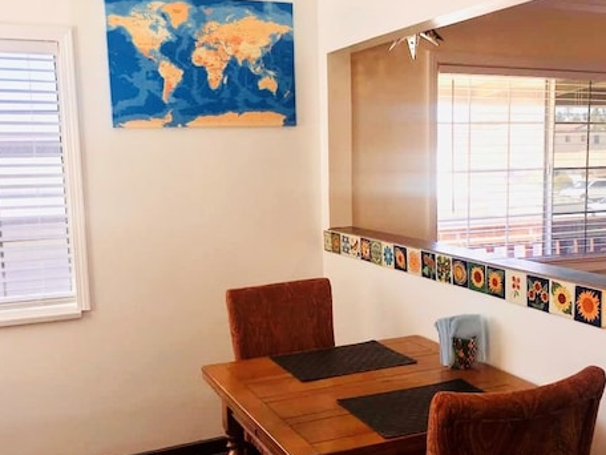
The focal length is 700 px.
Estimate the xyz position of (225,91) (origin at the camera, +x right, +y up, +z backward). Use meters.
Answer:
(-0.36, 0.63, -3.27)

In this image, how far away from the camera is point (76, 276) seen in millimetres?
3110

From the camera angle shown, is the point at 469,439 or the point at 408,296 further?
the point at 408,296

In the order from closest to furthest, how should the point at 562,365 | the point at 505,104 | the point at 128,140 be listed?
the point at 562,365 < the point at 128,140 < the point at 505,104

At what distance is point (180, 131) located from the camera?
3.23 m

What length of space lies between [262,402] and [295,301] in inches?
30.0

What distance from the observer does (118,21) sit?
10.1 feet

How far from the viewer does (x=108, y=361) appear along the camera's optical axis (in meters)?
3.21

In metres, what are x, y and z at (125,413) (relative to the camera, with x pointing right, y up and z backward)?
(-0.82, -0.86, -3.26)

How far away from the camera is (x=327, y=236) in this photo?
3.51 metres

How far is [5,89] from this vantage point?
2960mm

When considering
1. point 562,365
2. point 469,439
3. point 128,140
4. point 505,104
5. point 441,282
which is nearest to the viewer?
point 469,439

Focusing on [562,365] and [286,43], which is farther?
[286,43]

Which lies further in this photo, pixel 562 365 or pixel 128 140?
pixel 128 140

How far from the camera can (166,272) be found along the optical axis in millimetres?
3272

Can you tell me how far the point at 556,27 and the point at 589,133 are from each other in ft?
2.33

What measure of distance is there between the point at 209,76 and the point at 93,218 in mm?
825

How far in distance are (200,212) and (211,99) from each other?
0.53m

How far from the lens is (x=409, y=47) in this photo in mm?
3517

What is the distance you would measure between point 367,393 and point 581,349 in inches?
25.5

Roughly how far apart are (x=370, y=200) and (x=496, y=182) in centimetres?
92

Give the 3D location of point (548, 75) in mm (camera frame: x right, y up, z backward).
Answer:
(1434, 890, -4049)

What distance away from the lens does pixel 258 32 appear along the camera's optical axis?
10.9 ft
